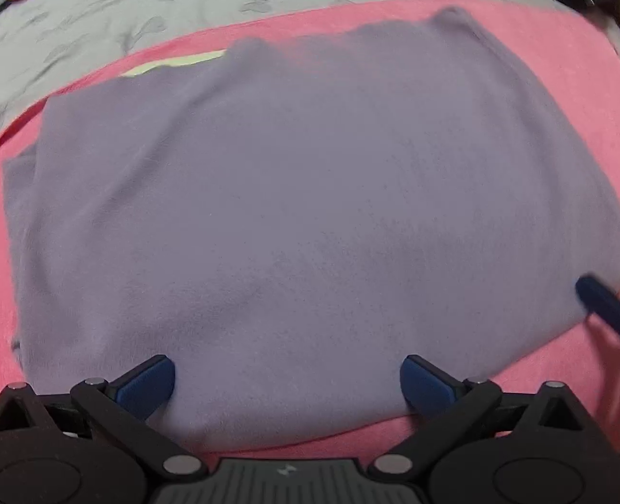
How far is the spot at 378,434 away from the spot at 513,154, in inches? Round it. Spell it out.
Six inches

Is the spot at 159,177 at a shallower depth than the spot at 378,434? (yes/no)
No

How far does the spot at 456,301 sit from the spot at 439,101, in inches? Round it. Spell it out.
Five inches

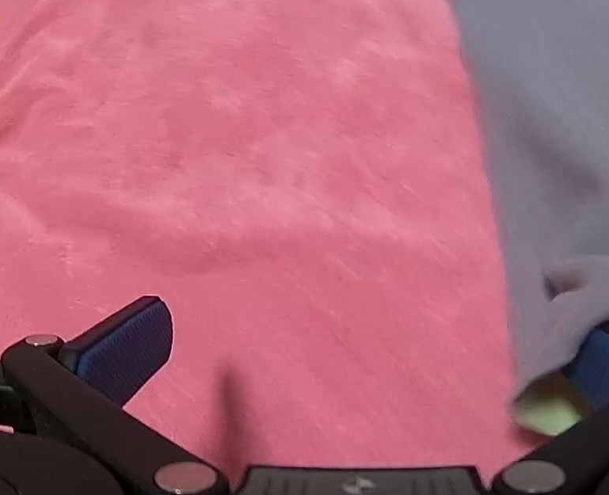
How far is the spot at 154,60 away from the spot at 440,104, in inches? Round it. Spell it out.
Five inches

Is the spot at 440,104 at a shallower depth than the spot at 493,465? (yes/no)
No

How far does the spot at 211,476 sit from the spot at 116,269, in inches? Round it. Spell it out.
Six inches

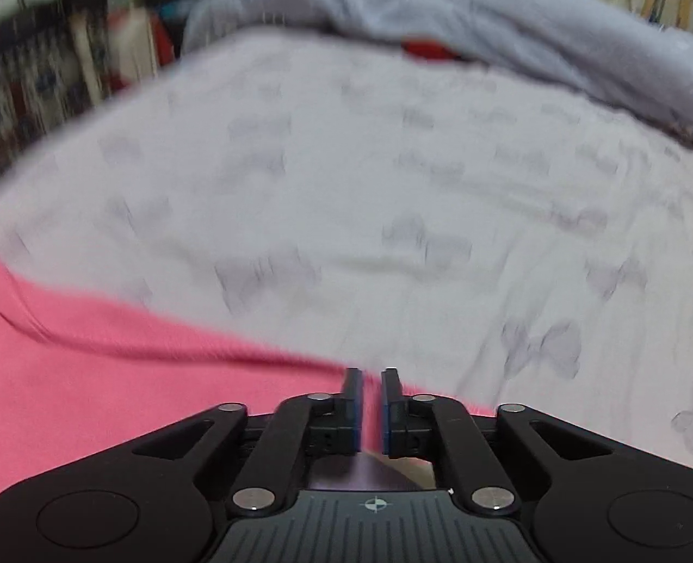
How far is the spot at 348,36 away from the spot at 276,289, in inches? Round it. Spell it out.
Nineteen inches

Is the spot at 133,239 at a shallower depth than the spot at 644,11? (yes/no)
Yes

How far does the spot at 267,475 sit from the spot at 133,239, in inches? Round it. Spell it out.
Eight inches

